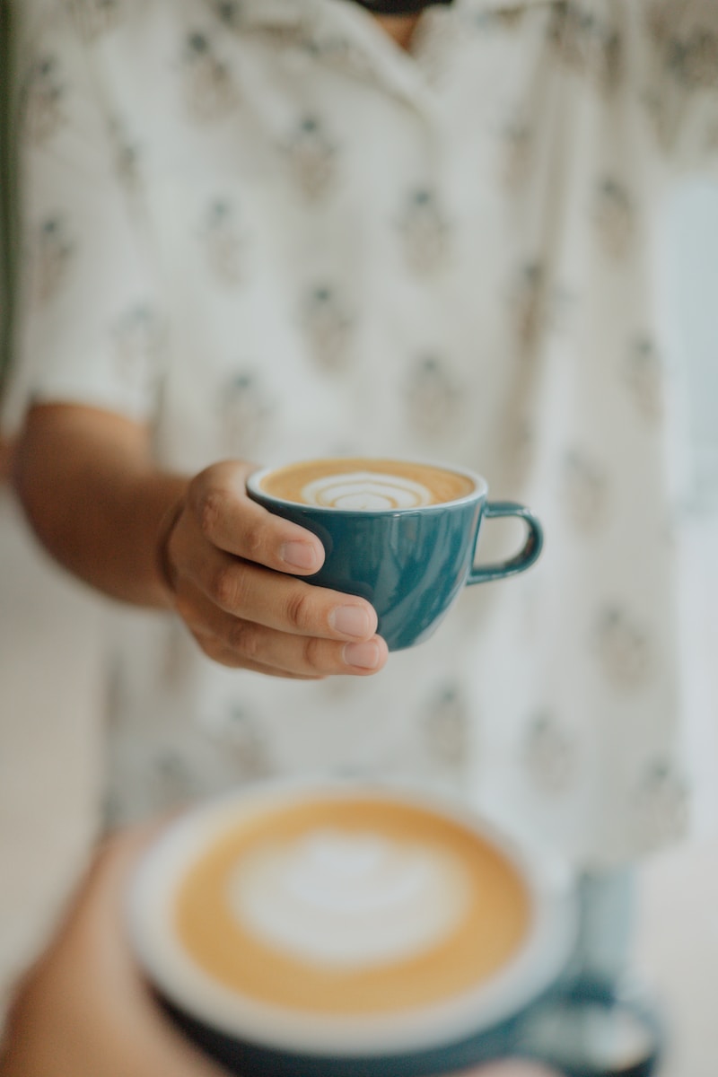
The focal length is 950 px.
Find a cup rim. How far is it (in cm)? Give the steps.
Position in the image: (345, 1028)
Edge pixels: (126, 919), (568, 951)
Apparent size = sqrt((568 - 126)^2 + (951 - 919)^2) = 443 px
Physical size: about 9.3 cm
Distance = focal length * physical size / apparent size = 950 * 9.3 / 443 = 19.9 cm
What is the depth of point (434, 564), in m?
0.13
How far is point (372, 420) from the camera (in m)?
0.26
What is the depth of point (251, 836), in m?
0.24
